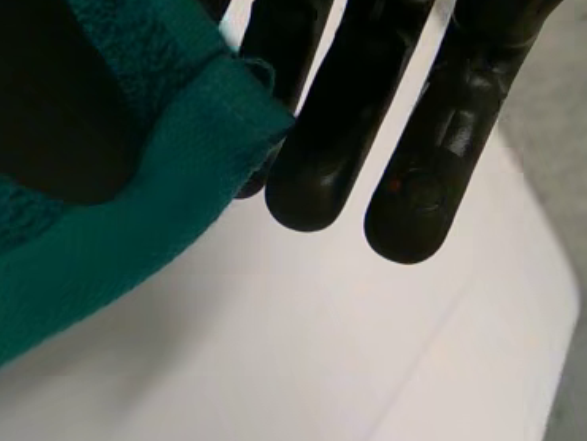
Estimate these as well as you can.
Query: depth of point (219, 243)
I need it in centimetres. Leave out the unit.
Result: 27.3
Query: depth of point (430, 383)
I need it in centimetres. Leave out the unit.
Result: 37.3
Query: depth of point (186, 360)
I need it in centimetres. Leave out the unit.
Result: 23.7
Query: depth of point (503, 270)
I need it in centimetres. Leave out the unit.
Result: 52.5
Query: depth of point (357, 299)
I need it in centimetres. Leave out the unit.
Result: 34.4
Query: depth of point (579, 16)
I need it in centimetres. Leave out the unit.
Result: 58.3
